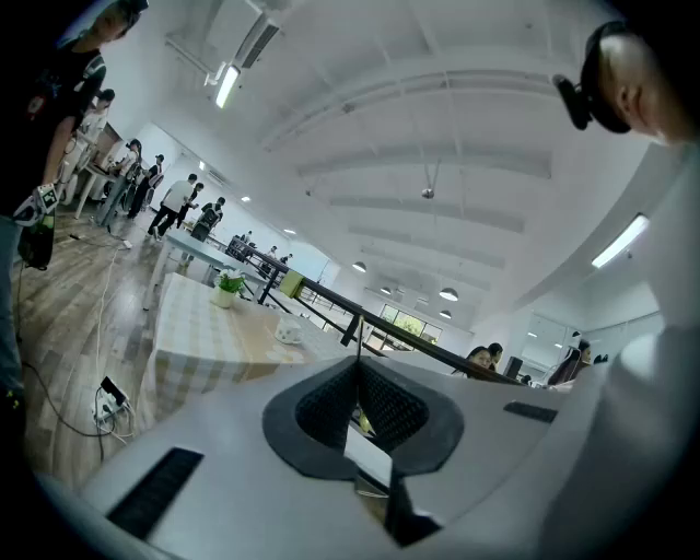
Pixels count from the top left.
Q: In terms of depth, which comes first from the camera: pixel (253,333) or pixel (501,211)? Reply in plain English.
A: Pixel (253,333), I think.
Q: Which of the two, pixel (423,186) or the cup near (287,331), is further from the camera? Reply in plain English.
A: The more distant is pixel (423,186).
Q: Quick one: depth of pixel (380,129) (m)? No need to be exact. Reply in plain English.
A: 2.2 m, roughly.
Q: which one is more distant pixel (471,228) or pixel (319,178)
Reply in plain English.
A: Pixel (319,178) is further.
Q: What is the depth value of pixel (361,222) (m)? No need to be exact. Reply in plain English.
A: Maybe 5.5 m.
